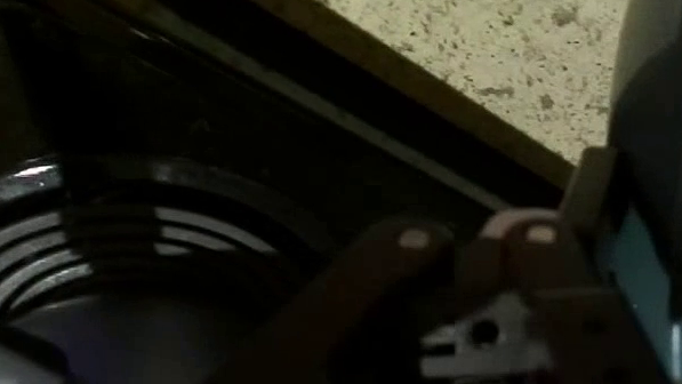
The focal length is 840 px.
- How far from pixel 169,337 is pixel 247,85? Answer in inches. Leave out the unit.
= 4.8
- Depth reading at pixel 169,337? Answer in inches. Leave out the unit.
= 15.9
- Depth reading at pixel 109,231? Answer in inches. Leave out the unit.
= 16.3
